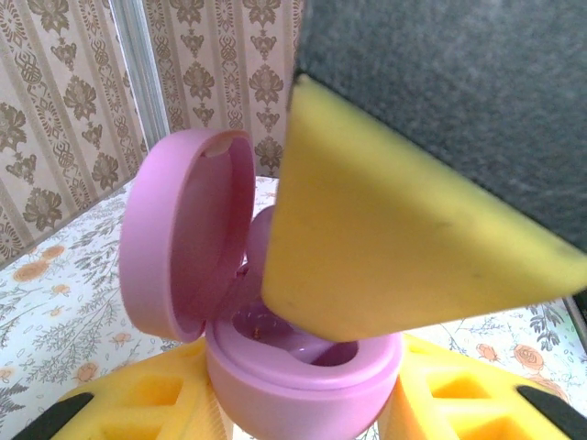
Which of the two, the spot at pixel <179, 350> or the spot at pixel <131, 346>, is further from the camera? Tell me briefly.
Answer:
The spot at pixel <131, 346>, I'd say.
Which of the two, the spot at pixel <275, 258> or the spot at pixel <176, 17>, is further from the camera? Tell me briefly.
Answer:
The spot at pixel <176, 17>, I'd say.
Which of the two, the spot at pixel <357, 359> or the spot at pixel <551, 363>, is further from the camera? Tell me briefly.
Answer:
The spot at pixel <551, 363>, I'd say.
